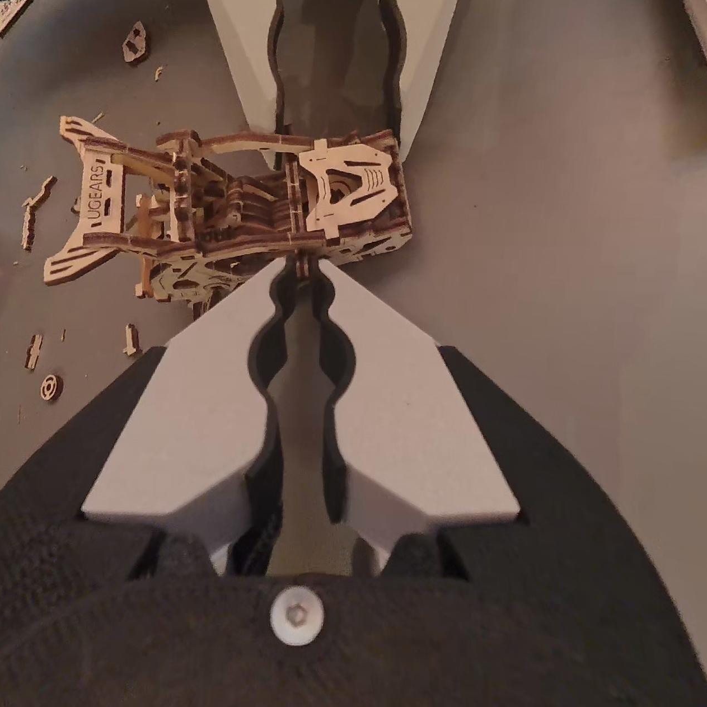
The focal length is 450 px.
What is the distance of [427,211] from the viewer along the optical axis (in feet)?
0.510

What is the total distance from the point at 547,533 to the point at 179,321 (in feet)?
0.553

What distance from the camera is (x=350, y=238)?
141mm

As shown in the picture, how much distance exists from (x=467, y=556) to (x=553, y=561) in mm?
11

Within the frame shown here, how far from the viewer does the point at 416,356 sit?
0.095 m

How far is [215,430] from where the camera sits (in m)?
0.076

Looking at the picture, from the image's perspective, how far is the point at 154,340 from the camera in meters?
0.199

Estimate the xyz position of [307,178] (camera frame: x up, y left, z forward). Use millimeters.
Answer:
(60, 16, 147)

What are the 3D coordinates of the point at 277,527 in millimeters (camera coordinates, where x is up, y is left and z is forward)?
(-57, 27, 158)

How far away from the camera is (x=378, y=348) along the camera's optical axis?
96 millimetres

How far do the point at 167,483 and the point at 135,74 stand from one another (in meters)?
0.285

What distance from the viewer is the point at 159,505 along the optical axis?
0.212 feet

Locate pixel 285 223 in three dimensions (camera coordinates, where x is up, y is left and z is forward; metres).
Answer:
(0.045, 0.023, 0.146)

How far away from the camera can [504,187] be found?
0.146m

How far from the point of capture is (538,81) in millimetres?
147

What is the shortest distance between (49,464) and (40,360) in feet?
0.685

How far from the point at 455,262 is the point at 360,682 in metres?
0.122
